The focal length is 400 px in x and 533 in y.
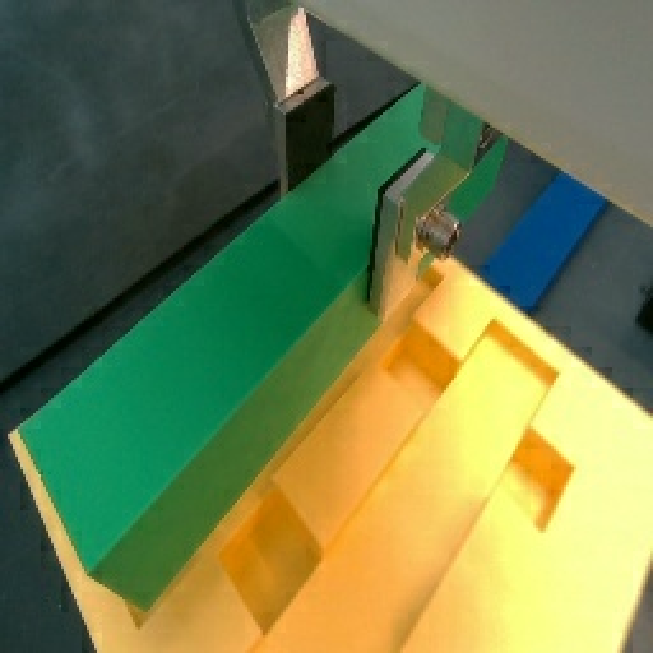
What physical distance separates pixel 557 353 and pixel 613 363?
102 millimetres

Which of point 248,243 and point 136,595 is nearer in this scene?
point 136,595

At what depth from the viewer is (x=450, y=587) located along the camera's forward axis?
0.158 metres

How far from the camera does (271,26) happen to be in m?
0.115

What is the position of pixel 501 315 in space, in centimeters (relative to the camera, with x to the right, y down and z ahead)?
(10.4, -0.6, 22.6)

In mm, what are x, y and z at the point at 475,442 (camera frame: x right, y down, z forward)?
(78, 42, 198)

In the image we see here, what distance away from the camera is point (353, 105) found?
39.8 centimetres

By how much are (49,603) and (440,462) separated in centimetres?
20.2

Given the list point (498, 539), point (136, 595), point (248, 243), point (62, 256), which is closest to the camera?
point (136, 595)

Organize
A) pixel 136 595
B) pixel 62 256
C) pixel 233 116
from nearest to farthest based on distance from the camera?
1. pixel 136 595
2. pixel 62 256
3. pixel 233 116

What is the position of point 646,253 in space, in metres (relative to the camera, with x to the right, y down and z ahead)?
(0.274, -0.047, 0.331)

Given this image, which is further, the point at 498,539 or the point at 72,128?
the point at 72,128

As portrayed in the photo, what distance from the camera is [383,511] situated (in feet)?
0.594

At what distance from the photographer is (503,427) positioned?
20.2cm

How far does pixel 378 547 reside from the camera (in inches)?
6.85

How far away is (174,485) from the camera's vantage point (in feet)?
0.304

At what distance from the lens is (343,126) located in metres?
0.392

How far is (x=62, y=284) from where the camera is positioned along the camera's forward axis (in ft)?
0.896

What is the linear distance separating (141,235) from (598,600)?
312mm

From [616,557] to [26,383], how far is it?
13.18 inches

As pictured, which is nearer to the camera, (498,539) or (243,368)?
(243,368)

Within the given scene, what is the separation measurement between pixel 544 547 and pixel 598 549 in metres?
0.022
